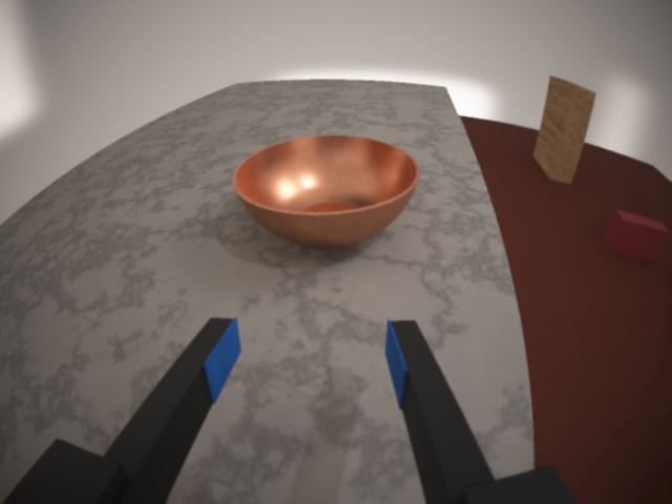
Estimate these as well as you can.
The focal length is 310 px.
How far to the side of the end effector does the bowl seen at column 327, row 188 lie?
Answer: Right: 2 mm.
Where is the bowl vertically relative to where my hand is pointing, in the wrist camera image?
Answer: Up: 54 mm.
Please tell me the depth of the bowl as seen from the camera.
Answer: ~310 mm.
